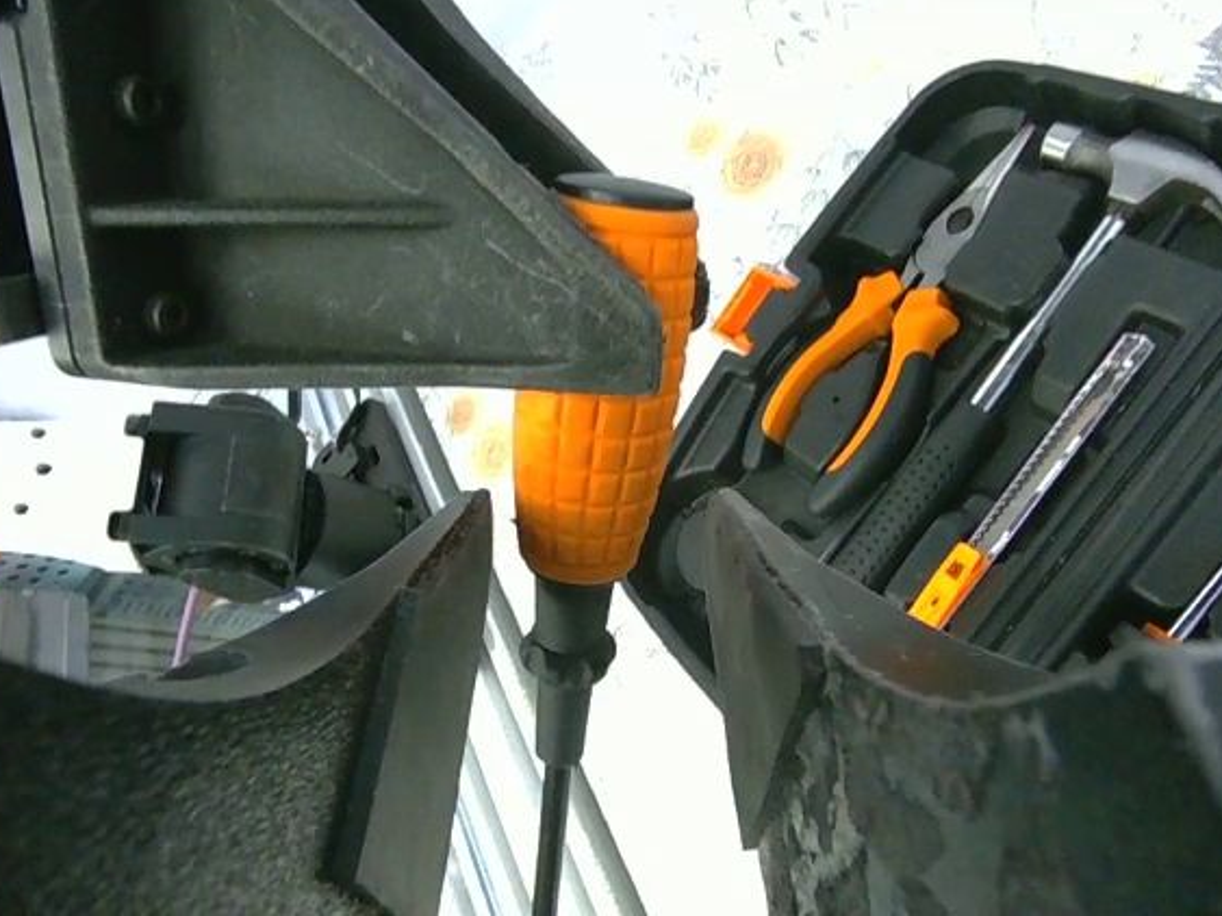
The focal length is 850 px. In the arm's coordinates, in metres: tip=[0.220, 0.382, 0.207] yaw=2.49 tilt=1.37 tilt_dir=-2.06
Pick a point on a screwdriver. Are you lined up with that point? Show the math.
Screwdriver: at (589, 450)
Spot straight below the gripper: (596, 510)
Offset right in the picture: about 0.014 m
Offset up in the picture: about 0.002 m
Picture right, in the arm's axes = (cos(yaw), sin(yaw)) = (cos(2.49), sin(2.49)) = (-0.795, 0.606)
Picture up, in the arm's axes = (-sin(yaw), cos(yaw)) = (-0.606, -0.795)
Move = offset right * picture right + offset up * picture up = 0.014 * (-0.795, 0.606) + 0.002 * (-0.606, -0.795) = (-0.012, 0.007) m
New position = tip + move = (0.220, 0.382) + (-0.012, 0.007) = (0.208, 0.389) m
Length of the move = sqrt((-0.012)^2 + 0.007^2) = 0.014 m
Lined up (within 0.02 m)? 0.014 < 0.02, so yes
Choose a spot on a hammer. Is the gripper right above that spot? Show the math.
Hammer: at (1149, 172)
Spot straight below the gripper: (596, 510)
Offset right in the picture: about 0.094 m
Offset up in the picture: about 0.139 m
Picture right, in the arm's axes = (cos(yaw), sin(yaw)) = (cos(2.49), sin(2.49)) = (-0.795, 0.606)
Picture up, in the arm's axes = (-sin(yaw), cos(yaw)) = (-0.606, -0.795)
Move = offset right * picture right + offset up * picture up = 0.094 * (-0.795, 0.606) + 0.139 * (-0.606, -0.795) = (-0.159, -0.054) m
New position = tip + move = (0.220, 0.382) + (-0.159, -0.054) = (0.061, 0.328) m
Length of the move = sqrt((-0.159)^2 + (-0.054)^2) = 0.168 m
Lined up (within 0.02 m)? 0.168 >= 0.02, so no
